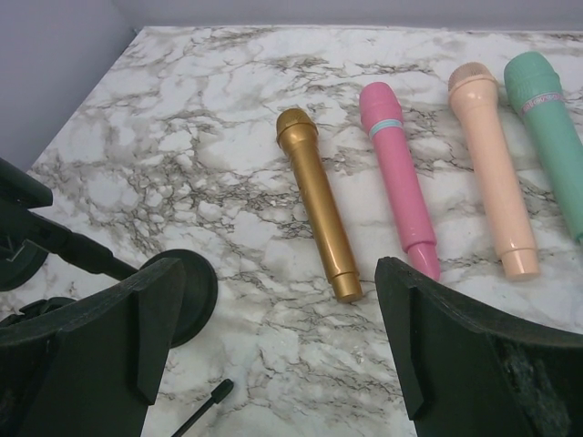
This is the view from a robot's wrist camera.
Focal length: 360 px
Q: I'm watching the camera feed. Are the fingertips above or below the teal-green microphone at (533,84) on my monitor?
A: The fingertips appear below the teal-green microphone at (533,84) in the photo.
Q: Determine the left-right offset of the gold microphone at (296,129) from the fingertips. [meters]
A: To be in line with the gold microphone at (296,129), the fingertips should slide 0.011 metres right.
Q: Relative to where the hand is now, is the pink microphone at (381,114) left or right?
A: To line up with the pink microphone at (381,114), the gripper must shift right.
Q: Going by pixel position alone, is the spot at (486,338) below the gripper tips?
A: Yes.
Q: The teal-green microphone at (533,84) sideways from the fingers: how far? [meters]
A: The left-right offset of the teal-green microphone at (533,84) with respect to the end effector is 0.243 metres right.
